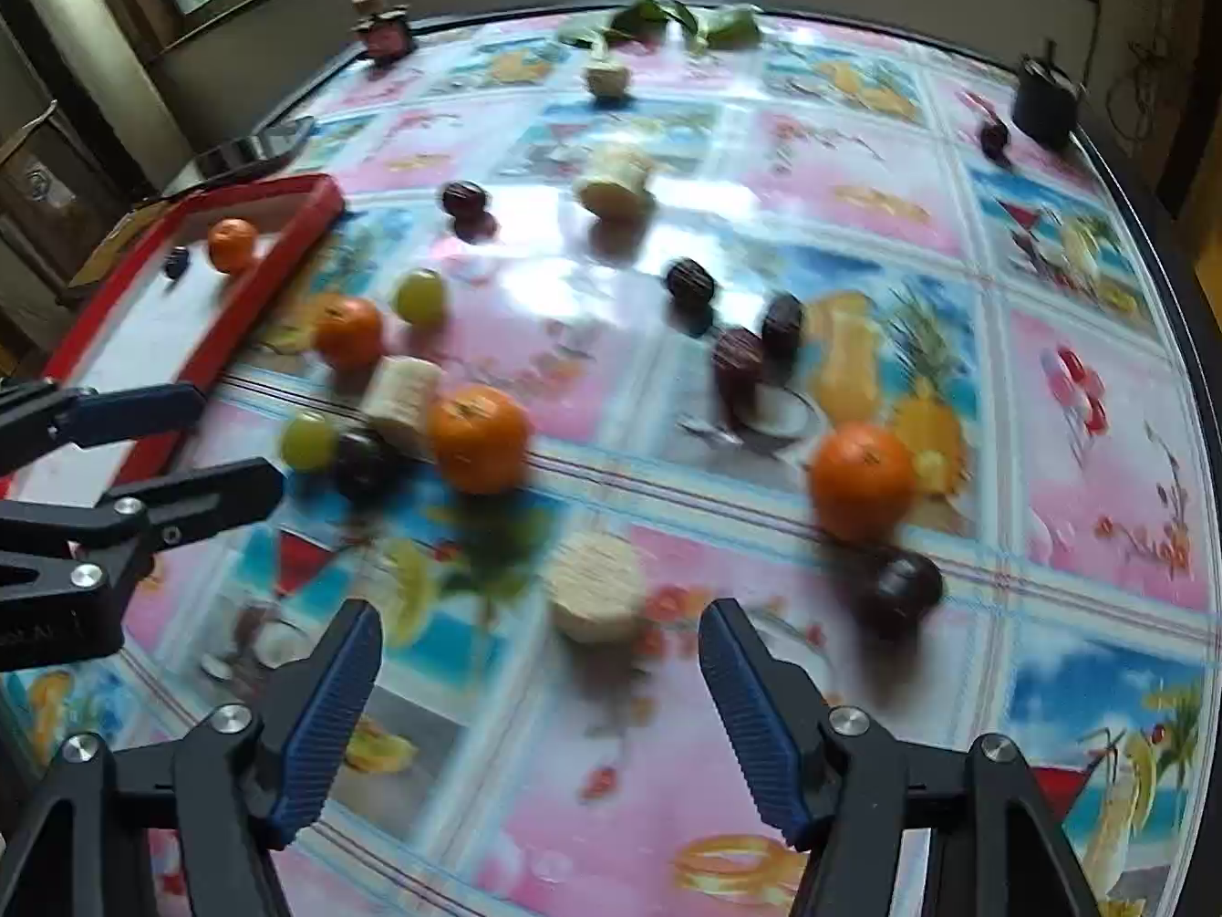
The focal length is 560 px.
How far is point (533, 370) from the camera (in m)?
0.219
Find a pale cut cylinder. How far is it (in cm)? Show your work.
Position in the image: (404, 382)
Endpoints: (388, 441), (408, 357)
Size in pixels = √((408 − 388)² + (441 − 357)²) = 86 px
True size ≈ 3.2 cm
Distance = focal length × true size / size in pixels = 560 × 3.2 / 86 = 20.8 cm
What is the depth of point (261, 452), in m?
0.235
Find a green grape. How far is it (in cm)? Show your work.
Position in the image: (307, 444)
Endpoints: (308, 411), (308, 471)
Size in pixels = 471 − 411 = 60 px
True size ≈ 2.4 cm
Distance = focal length × true size / size in pixels = 560 × 2.4 / 60 = 22.4 cm
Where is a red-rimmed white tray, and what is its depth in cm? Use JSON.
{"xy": [150, 328], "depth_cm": 31.9}
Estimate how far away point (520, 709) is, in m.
0.159
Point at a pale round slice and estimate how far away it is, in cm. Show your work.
Position in the image: (591, 580)
Endpoints: (582, 533), (609, 642)
Size in pixels = √((609 − 582)² + (642 − 533)²) = 112 px
True size ≈ 3.3 cm
Distance = focal length × true size / size in pixels = 560 × 3.3 / 112 = 16.5 cm
